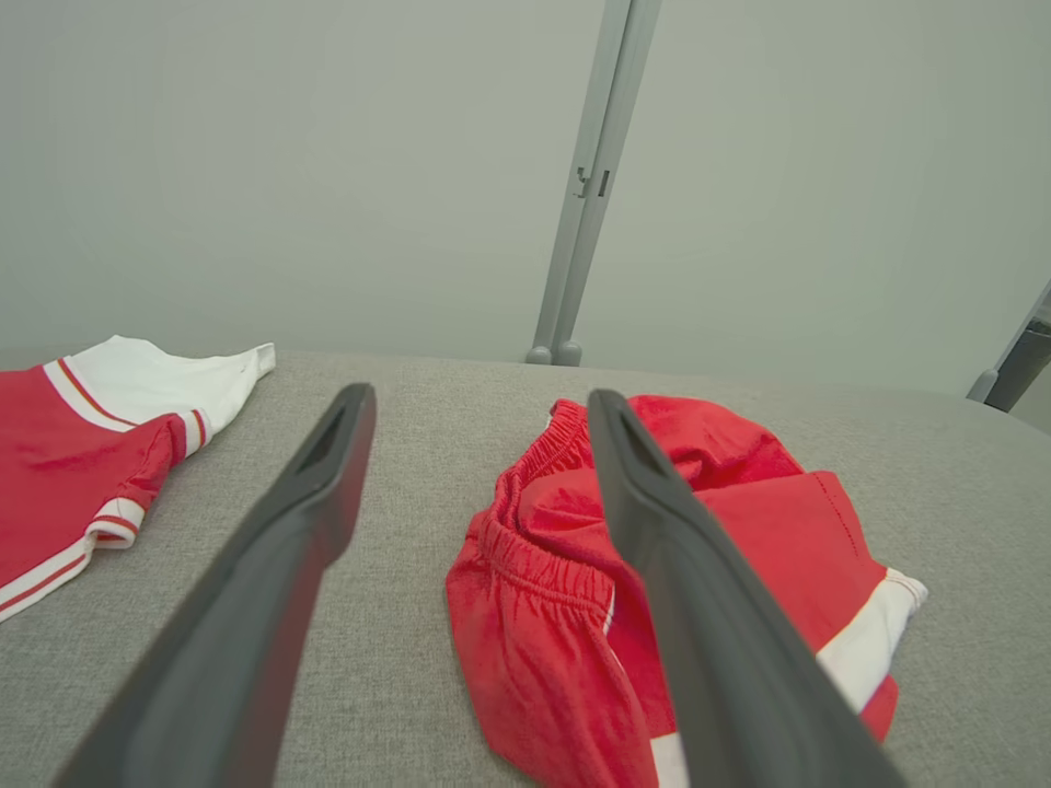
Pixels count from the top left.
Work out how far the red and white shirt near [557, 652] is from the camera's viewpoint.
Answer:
183 mm
